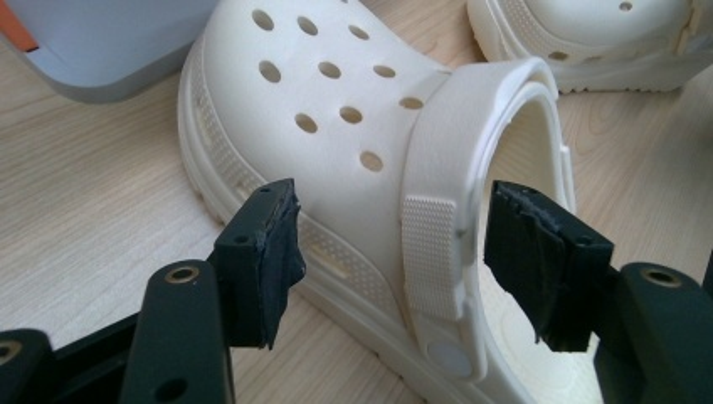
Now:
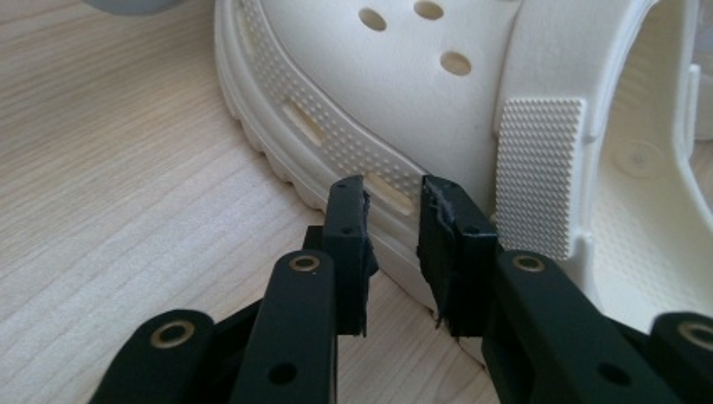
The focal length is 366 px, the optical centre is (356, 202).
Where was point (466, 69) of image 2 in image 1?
[379, 166]
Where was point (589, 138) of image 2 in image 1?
[461, 231]
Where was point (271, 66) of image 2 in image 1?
[225, 157]
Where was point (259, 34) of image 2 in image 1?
[214, 131]
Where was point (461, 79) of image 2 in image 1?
[375, 175]
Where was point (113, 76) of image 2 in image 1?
[87, 160]
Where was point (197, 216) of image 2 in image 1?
hidden
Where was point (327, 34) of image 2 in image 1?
[269, 135]
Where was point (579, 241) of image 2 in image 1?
[464, 305]
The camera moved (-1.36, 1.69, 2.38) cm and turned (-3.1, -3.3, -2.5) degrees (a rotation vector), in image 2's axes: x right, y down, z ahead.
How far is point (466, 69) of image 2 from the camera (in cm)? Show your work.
Match in image 1: (379, 166)
Lens distortion: small
With the camera's turn undone = (379, 166) rotated by (3.1, 3.3, 2.5) degrees = (402, 147)
Disparity in y = 147 - 69 = 78 px
Pixels from centre = 147 - 202 = -55 px
Depth = (focal length * move down - pixels from centre * move ahead) / disparity = (366 * 1.69 - (-55) * 2.38) / 78 = (618.54 - (-130.9)) / 78 = 749.44 / 78 = 9.6 cm
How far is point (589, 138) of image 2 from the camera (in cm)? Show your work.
Match in image 1: (461, 231)
Lens distortion: small
With the camera's turn undone = (461, 231) rotated by (3.1, 3.3, 2.5) degrees = (483, 217)
Disparity in x = 483 - 589 = -106 px
Pixels from centre = 483 - 356 = 127 px
Depth = (focal length * move right - pixels from centre * move ahead) / disparity = (366 * (-1.36) - 127 * 2.38) / (-106) = (-497.76 - 302.26) / (-106) = -800.02 / (-106) = 7.5 cm
